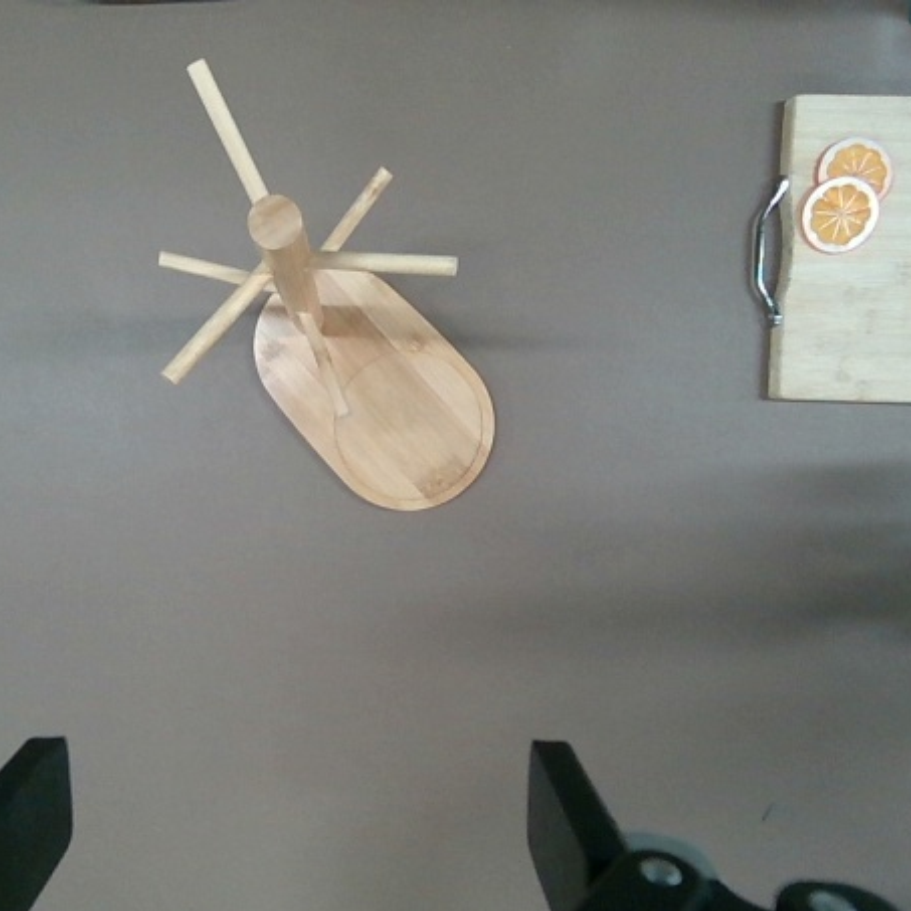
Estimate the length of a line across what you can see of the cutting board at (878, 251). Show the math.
Physical size: about 23.8 cm
Edge pixels: (876, 400), (881, 96)
Apparent size = sqrt((881 - 876)^2 + (400 - 96)^2) = 304 px
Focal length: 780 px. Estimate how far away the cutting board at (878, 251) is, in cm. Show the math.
Distance from the camera = focal length * physical size / apparent size = 780 * 23.8 / 304 = 61.1 cm
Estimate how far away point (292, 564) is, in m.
0.645
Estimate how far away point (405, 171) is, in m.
0.626
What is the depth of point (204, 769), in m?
0.656
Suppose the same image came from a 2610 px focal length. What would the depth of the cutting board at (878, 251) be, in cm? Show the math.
Distance from the camera = focal length * physical size / apparent size = 2610 * 23.8 / 304 = 204.3 cm
